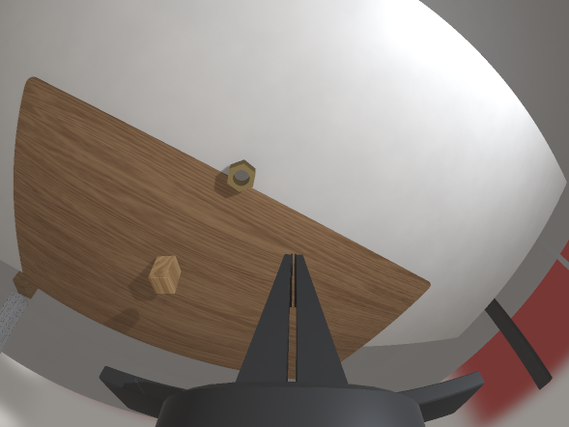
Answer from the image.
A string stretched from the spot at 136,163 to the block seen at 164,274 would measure 126 mm.
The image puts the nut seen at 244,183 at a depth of 244 mm.
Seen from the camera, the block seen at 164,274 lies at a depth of 256 mm.
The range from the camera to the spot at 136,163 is 226 mm.
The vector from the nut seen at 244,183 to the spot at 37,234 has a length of 342 mm.
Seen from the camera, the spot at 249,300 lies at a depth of 340 mm.
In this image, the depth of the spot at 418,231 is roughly 319 mm.
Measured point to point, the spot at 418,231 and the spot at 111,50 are 435 mm apart.
